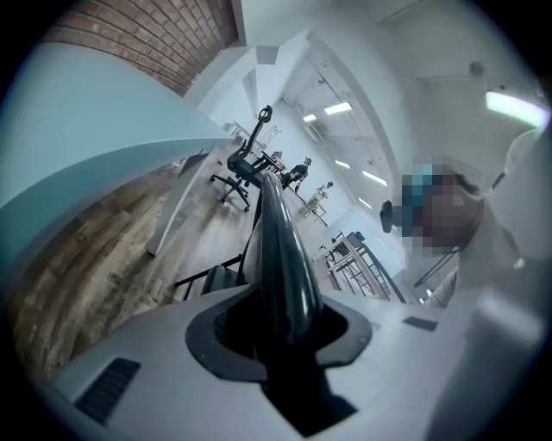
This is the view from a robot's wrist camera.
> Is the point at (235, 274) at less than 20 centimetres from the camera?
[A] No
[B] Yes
A
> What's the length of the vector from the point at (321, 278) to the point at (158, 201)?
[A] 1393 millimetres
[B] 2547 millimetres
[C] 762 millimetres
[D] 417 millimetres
B
